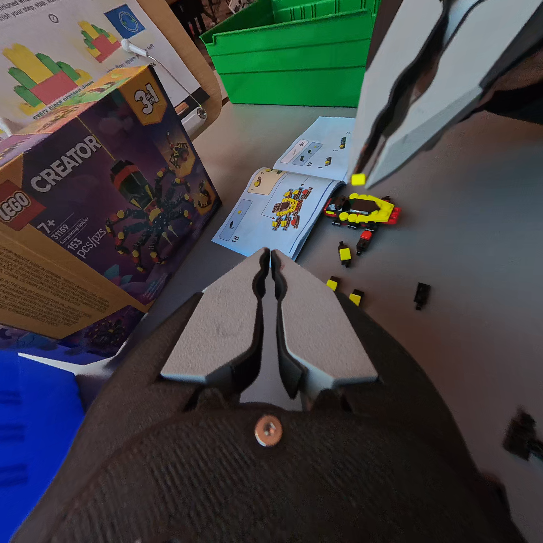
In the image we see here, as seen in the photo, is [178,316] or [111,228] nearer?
[178,316]

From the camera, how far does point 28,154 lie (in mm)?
128

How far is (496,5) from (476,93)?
3.7cm

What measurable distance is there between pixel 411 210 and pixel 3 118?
358mm

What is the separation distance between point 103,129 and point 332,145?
25.0 cm

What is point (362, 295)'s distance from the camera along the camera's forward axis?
17.9 cm

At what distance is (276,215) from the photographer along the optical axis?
23.7 cm

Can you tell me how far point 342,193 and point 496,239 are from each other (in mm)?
136

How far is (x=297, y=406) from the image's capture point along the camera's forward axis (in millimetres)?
153

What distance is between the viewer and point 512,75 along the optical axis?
0.17m

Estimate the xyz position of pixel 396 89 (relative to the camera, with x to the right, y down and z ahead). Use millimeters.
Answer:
(73, -106, 133)

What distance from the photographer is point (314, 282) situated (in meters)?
0.10

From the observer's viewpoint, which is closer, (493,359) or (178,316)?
(178,316)

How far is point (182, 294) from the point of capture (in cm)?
22.7

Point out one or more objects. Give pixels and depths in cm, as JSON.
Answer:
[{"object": "green bin", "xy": [291, 58], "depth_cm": 32.5}, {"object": "open instruction booklet", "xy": [282, 211], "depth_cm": 23.7}, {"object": "build", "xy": [361, 210], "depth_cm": 20.1}, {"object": "purple set box", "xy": [103, 205], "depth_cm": 16.7}, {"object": "brick", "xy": [358, 179], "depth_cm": 14.6}]

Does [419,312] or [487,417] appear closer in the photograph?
[487,417]

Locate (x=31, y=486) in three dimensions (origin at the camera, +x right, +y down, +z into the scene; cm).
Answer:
(-12.3, 11.1, 11.7)

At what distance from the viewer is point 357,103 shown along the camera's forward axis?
330 mm
